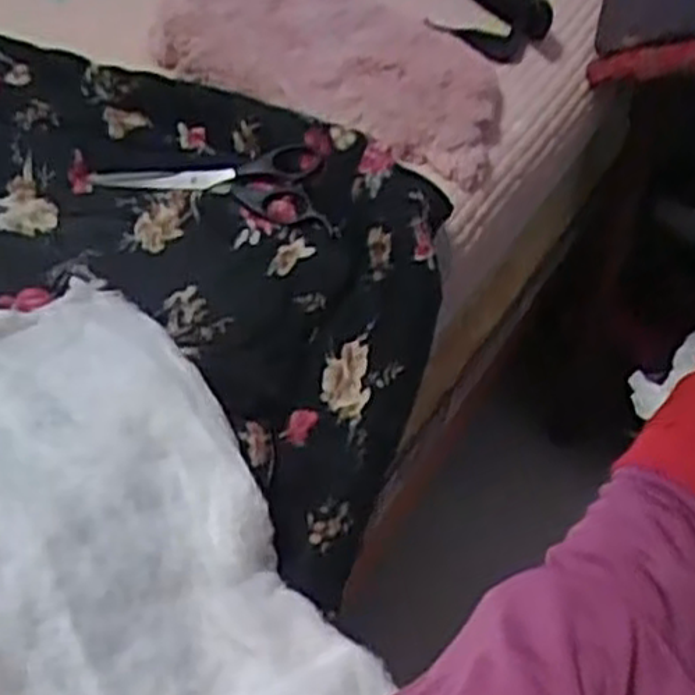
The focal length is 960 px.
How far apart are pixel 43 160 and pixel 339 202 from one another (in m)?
0.193

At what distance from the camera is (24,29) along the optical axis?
1.089m

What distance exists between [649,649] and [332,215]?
13.46 inches

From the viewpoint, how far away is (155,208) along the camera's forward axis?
22.66 inches

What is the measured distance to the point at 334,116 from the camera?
681 mm

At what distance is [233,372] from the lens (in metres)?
0.483

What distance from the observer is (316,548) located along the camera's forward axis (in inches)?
17.75

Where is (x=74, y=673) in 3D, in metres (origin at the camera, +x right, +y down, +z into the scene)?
(-0.103, 0.123, 0.365)

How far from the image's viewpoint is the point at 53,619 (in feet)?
1.226

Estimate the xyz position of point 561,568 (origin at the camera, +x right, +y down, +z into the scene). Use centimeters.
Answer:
(6.9, 7.1, 30.9)

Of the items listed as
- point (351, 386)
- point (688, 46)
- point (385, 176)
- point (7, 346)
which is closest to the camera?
point (7, 346)

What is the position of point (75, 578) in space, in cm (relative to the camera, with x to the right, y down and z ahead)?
(-10.8, 9.2, 38.4)

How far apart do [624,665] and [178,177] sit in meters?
0.417

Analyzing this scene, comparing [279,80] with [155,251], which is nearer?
[155,251]

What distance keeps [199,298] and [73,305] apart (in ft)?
0.230

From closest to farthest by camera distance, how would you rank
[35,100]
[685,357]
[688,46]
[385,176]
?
[385,176] < [35,100] < [688,46] < [685,357]

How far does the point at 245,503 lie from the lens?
42.8 cm

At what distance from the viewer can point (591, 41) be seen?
0.786 m

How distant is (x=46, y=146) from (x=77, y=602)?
34.2 cm

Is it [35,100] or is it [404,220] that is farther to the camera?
[35,100]

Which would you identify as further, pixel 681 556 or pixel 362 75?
pixel 362 75

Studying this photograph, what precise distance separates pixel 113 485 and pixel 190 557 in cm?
4.6

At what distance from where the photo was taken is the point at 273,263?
541mm
